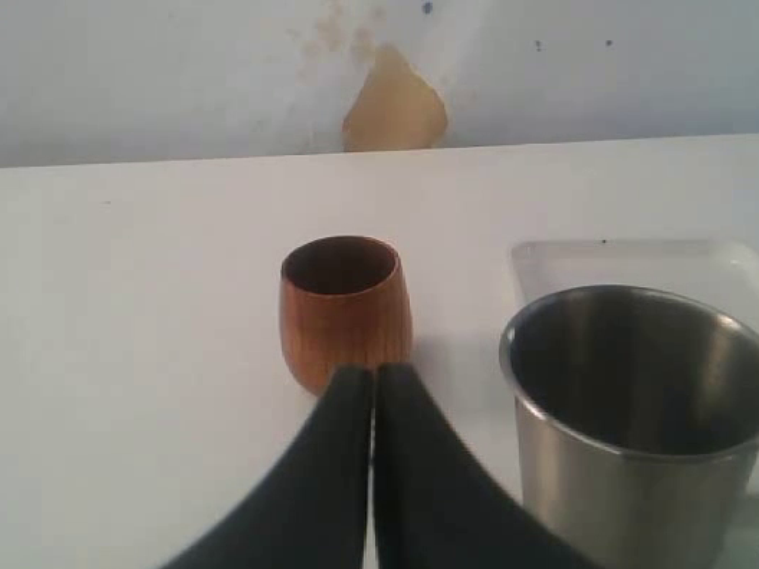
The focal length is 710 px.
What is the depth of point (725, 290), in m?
0.480
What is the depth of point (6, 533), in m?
0.345
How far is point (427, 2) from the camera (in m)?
0.650
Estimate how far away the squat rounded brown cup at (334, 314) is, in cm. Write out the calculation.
True size ≈ 6.8 cm
Edge pixels: (281, 321), (408, 306)
Size in the image = √((408 - 281)² + (321 - 306)²) = 128 px
Distance = focal length · true size / size in the image = 710 · 6.8 / 128 = 37.7 cm
